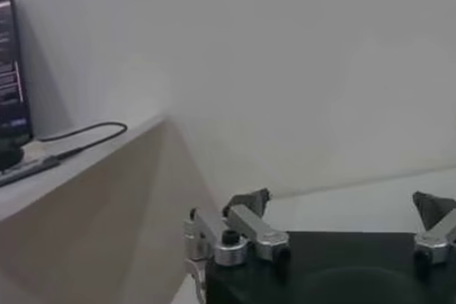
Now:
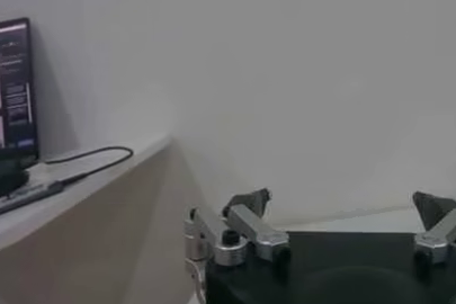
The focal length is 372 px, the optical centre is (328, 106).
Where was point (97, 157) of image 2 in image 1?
[91, 132]
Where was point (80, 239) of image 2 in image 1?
[80, 216]
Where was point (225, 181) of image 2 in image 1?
[221, 155]
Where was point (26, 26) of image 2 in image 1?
[10, 3]
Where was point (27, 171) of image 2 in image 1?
[22, 149]
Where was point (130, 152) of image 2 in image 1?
[124, 127]
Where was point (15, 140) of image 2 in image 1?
[7, 119]
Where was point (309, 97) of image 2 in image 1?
[302, 68]
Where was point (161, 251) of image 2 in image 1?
[161, 226]
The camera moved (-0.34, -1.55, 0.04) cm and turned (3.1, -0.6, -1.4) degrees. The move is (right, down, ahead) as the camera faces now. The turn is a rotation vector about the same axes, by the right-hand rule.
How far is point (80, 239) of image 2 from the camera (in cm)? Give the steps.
In image 1: (80, 216)
Lens distortion: small
With the camera's turn undone = (80, 216) rotated by (-3.1, 0.6, 1.4) degrees = (79, 231)
Parallax in y = 231 − 239 = -8 px, too small to triangulate
Depth ≈ 75.4 cm
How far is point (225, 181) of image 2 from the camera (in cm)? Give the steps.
In image 1: (221, 155)
Lens distortion: small
With the camera's turn undone = (221, 155) rotated by (-3.1, 0.6, 1.4) degrees = (223, 173)
Parallax in y = 173 − 181 = -8 px, too small to triangulate
Depth ≈ 69.4 cm
